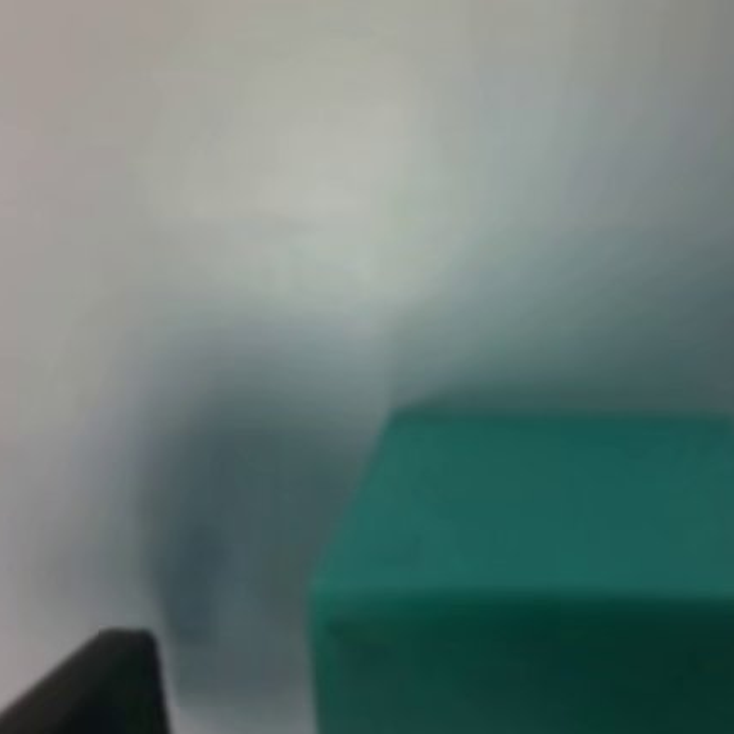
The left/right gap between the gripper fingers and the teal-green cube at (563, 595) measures 0.2 inches to the right.
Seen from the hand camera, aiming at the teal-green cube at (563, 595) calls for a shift up.
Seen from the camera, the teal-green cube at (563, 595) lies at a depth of 3.4 inches.
